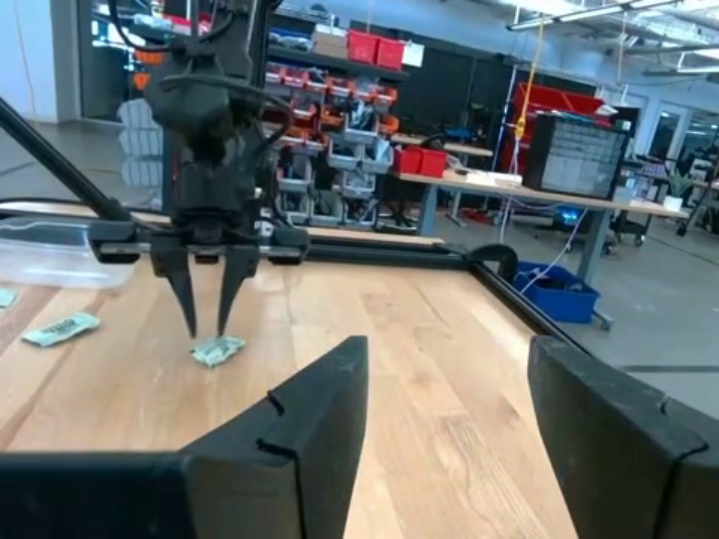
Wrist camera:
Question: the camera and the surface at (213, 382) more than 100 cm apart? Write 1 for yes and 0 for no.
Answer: 0

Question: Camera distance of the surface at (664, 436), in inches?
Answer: 2.3 in

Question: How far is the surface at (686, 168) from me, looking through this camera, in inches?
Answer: 190.1 in

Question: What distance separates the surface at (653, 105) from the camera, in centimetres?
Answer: 479.6 cm

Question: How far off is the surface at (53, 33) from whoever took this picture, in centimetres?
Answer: 452.5 cm

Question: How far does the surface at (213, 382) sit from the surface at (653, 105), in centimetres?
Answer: 571.9 cm

